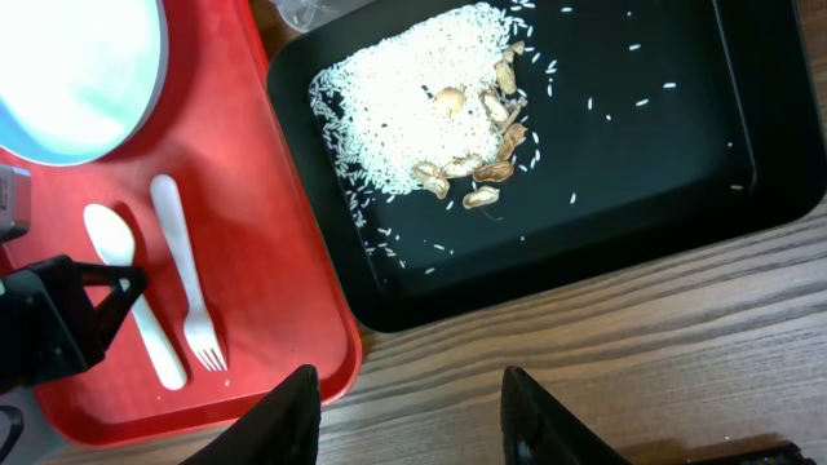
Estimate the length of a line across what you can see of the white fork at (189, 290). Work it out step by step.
Physical span: about 15.6 cm
Edges: (158, 176), (211, 369)
Span in the image = sqrt((211 - 158)^2 + (369 - 176)^2) = 200 px
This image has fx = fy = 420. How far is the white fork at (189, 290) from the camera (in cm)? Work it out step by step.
Depth = focal length * physical span / span in the image = 420 * 15.6 / 200 = 32.8 cm
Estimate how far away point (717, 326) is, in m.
0.27
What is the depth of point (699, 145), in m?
0.25
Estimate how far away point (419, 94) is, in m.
0.27
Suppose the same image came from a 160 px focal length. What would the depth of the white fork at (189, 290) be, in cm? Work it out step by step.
Depth = focal length * physical span / span in the image = 160 * 15.6 / 200 = 12.5 cm
